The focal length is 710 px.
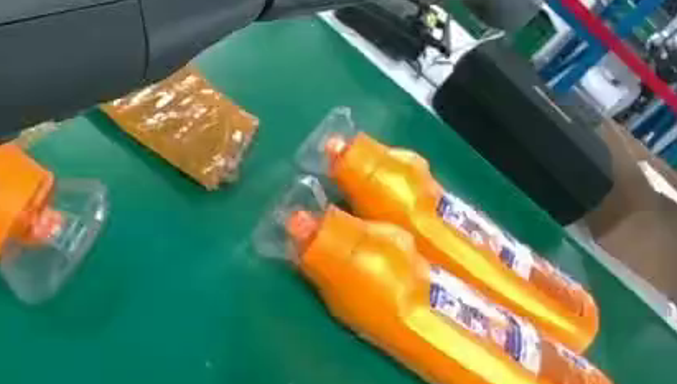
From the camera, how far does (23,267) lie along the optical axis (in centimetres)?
32.9

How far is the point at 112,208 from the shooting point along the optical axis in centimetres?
41.7

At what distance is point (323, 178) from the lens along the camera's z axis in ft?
1.845

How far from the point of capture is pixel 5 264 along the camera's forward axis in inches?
12.97

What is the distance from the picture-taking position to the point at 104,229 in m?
0.402
